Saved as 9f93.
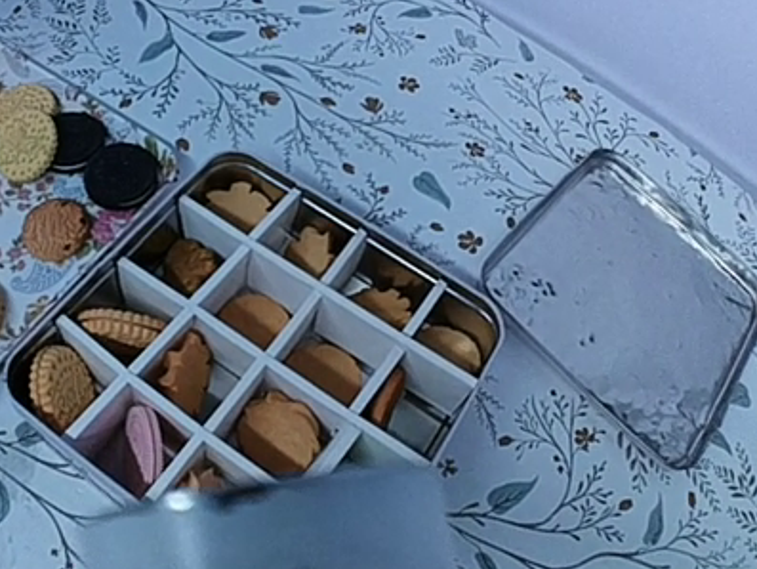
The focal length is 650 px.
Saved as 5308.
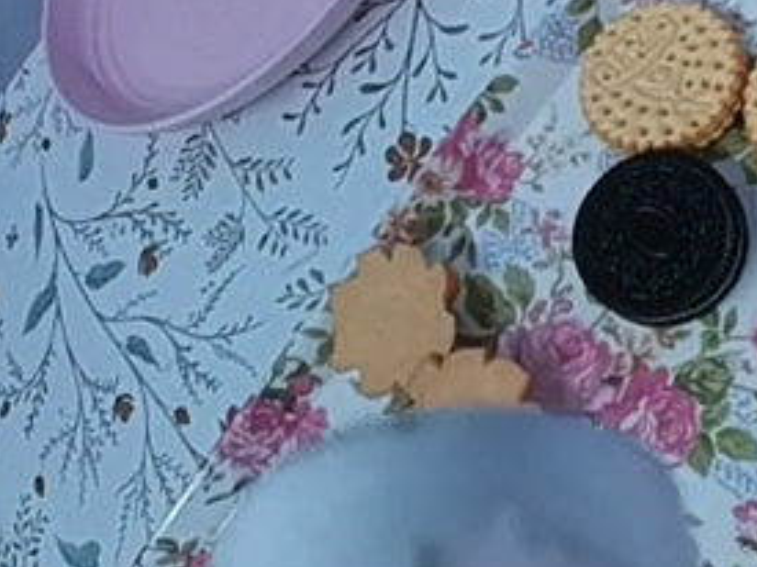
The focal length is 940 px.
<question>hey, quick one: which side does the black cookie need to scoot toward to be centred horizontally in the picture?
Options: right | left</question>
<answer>left</answer>
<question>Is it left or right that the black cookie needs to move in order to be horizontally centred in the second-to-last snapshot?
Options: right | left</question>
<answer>right</answer>
